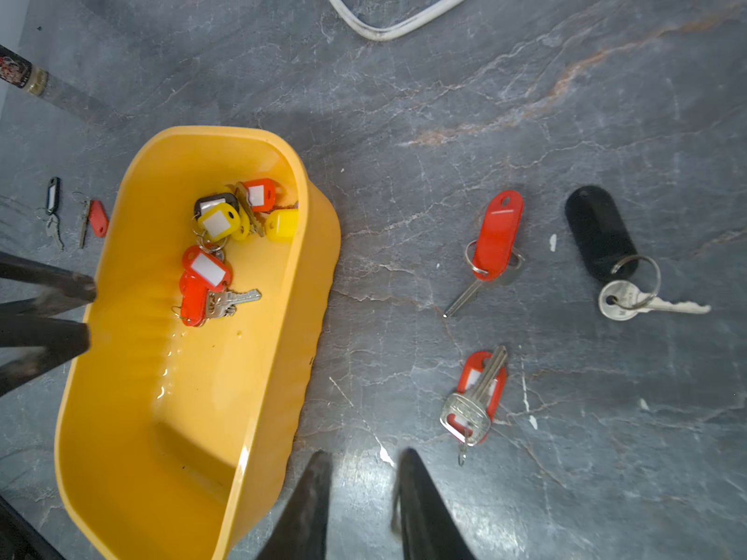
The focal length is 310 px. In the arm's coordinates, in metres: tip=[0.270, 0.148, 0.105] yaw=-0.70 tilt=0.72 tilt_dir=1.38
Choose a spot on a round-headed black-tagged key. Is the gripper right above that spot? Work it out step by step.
Round-headed black-tagged key: pixel (602, 238)
Where the gripper would land: (433, 395)
Offset right in the picture ≈ 0.089 m
Offset up in the picture ≈ 0.079 m
Picture right, in the arm's axes = (cos(yaw), sin(yaw)) = (cos(-0.70), sin(-0.70)) = (0.765, -0.644)
Picture up, in the arm's axes = (-sin(yaw), cos(yaw)) = (0.644, 0.765)
Move = offset right * picture right + offset up * picture up = 0.089 * (0.765, -0.644) + 0.079 * (0.644, 0.765) = (0.119, 0.003) m
Target = tip + move = (0.270, 0.148) + (0.119, 0.003) = (0.389, 0.151) m
Length of the move = sqrt(0.119^2 + 0.003^2) = 0.119 m
Lined up (within 0.02 m)? 0.119 >= 0.02, so no
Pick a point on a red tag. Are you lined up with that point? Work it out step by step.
Red tag: pixel (496, 240)
Where the gripper would land: (433, 395)
Offset right in the picture ≈ 0.040 m
Offset up in the picture ≈ 0.080 m
Picture right, in the arm's axes = (cos(yaw), sin(yaw)) = (cos(-0.70), sin(-0.70)) = (0.765, -0.644)
Picture up, in the arm's axes = (-sin(yaw), cos(yaw)) = (0.644, 0.765)
Move = offset right * picture right + offset up * picture up = 0.040 * (0.765, -0.644) + 0.080 * (0.644, 0.765) = (0.082, 0.035) m
Target = tip + move = (0.270, 0.148) + (0.082, 0.035) = (0.352, 0.183) m
Length of the move = sqrt(0.082^2 + 0.035^2) = 0.089 m
Lined up (within 0.02 m)? 0.089 >= 0.02, so no
